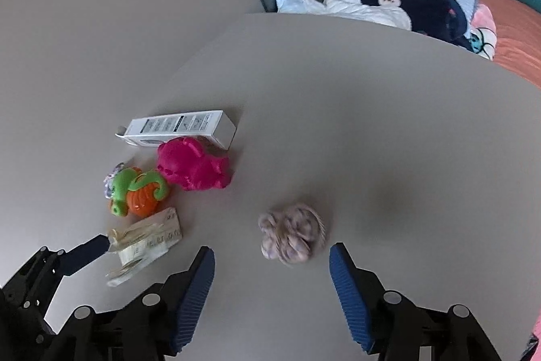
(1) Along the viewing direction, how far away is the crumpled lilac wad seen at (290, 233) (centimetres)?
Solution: Roughly 15 cm from the viewpoint.
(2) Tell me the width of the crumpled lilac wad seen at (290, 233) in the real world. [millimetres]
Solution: The crumpled lilac wad seen at (290, 233): about 43 mm.
